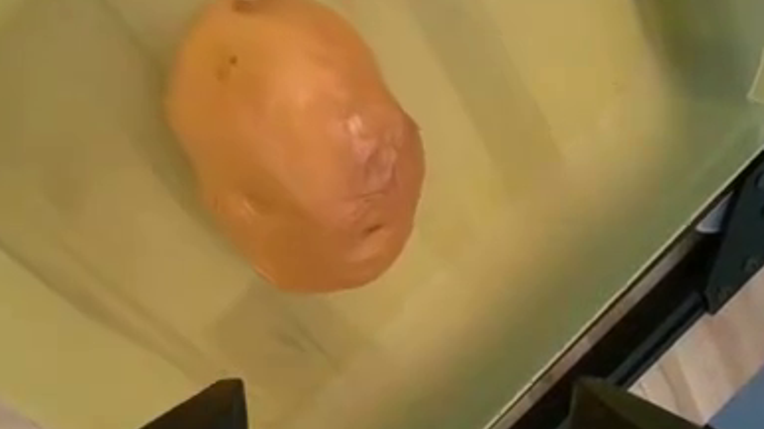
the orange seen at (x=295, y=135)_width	5.7 centimeters
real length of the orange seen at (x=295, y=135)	8.5 centimeters
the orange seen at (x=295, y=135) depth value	15.6 centimeters
